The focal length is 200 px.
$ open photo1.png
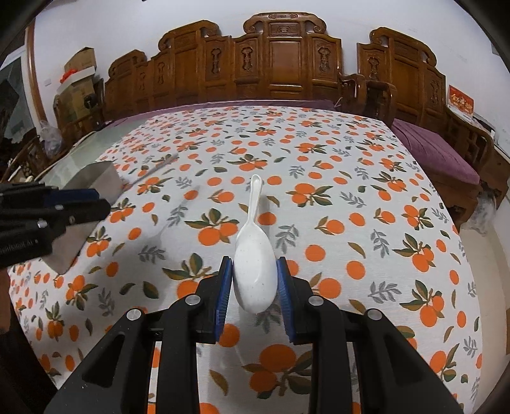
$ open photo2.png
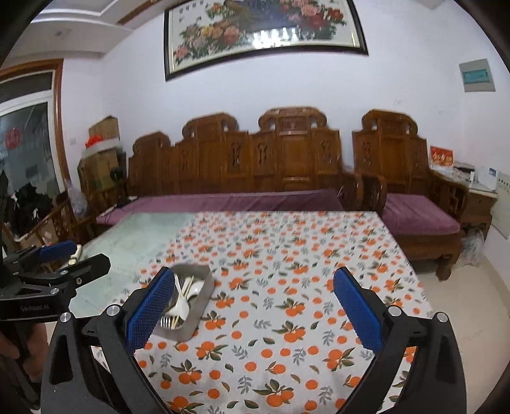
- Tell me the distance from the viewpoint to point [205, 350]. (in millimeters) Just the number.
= 316
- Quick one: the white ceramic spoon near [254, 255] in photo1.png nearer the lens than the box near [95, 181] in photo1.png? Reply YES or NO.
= YES
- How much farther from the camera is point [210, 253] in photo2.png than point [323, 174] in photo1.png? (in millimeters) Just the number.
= 352
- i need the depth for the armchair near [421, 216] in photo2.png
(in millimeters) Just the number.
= 814
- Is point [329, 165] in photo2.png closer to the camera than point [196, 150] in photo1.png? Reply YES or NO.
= NO
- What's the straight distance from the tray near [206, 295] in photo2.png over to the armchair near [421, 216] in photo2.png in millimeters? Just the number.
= 1144
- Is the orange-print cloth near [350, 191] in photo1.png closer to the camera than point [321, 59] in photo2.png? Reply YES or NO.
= YES
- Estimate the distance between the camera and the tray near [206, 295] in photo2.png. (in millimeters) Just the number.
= 431
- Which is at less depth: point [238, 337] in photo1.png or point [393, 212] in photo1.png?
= point [238, 337] in photo1.png
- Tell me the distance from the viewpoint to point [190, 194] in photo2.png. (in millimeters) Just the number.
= 1693
